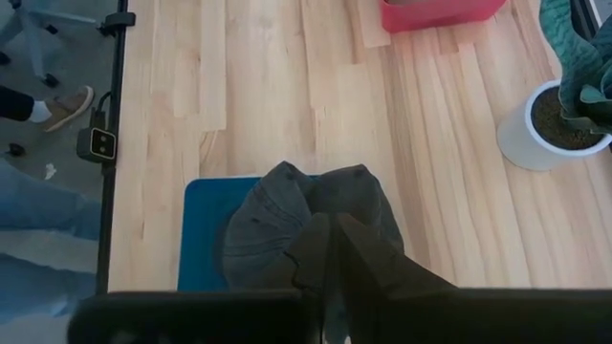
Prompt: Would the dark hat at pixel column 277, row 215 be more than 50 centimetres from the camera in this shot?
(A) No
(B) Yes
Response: (A) No

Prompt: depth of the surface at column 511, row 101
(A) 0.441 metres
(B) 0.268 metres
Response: (A) 0.441 metres

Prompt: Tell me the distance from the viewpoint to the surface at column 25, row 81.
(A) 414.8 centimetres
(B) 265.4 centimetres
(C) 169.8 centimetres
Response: (C) 169.8 centimetres

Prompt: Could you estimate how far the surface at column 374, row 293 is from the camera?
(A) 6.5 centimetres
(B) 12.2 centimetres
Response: (A) 6.5 centimetres

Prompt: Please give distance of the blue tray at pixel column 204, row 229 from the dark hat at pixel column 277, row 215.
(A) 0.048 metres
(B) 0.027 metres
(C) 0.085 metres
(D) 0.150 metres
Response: (D) 0.150 metres

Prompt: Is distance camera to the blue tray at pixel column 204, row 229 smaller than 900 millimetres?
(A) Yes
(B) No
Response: (A) Yes

